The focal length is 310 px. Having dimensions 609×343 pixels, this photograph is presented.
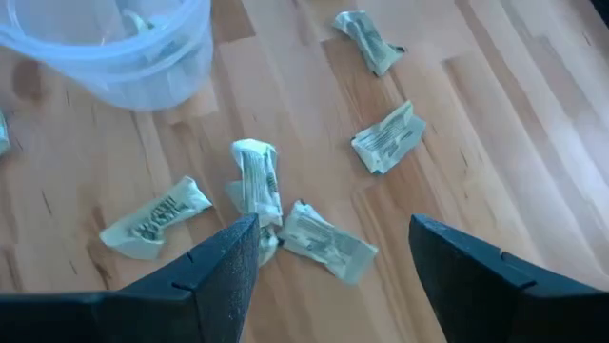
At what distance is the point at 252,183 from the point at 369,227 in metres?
0.084

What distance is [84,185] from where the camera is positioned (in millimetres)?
188

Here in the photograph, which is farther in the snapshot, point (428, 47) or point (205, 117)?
point (428, 47)

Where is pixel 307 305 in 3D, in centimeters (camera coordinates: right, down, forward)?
(-0.1, 8.3, 19.1)

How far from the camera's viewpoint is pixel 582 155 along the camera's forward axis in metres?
0.250

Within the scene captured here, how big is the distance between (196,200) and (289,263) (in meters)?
0.070

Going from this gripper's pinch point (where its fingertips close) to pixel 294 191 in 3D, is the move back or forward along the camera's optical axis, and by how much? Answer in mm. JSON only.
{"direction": "forward", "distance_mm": 98}

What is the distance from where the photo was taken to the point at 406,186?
8.68 inches

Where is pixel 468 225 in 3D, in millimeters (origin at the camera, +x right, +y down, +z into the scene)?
(114, 38, 220)

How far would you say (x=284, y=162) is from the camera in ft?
0.694

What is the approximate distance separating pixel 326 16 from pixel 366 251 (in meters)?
0.183

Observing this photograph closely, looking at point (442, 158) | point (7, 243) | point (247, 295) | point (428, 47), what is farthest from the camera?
point (428, 47)

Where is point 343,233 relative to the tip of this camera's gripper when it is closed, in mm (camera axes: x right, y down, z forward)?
(11, 21, 90)

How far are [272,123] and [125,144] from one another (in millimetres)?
97

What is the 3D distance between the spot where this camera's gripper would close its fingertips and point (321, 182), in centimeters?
10.3

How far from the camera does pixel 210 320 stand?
0.218 ft

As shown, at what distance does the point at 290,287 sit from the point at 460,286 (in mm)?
133

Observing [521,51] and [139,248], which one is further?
[521,51]

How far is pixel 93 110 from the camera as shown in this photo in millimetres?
200

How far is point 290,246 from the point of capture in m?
0.197

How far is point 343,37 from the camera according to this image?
24.3cm

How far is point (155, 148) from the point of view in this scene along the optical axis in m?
0.200

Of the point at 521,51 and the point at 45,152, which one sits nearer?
the point at 45,152

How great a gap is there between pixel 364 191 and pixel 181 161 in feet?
0.409

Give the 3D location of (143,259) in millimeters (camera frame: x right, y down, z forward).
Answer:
(-99, 52, 183)

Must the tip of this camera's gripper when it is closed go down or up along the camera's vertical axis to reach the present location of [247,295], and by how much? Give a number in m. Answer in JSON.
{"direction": "down", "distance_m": 0.018}

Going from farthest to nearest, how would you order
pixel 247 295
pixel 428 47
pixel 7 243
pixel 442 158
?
pixel 428 47 > pixel 442 158 > pixel 7 243 > pixel 247 295
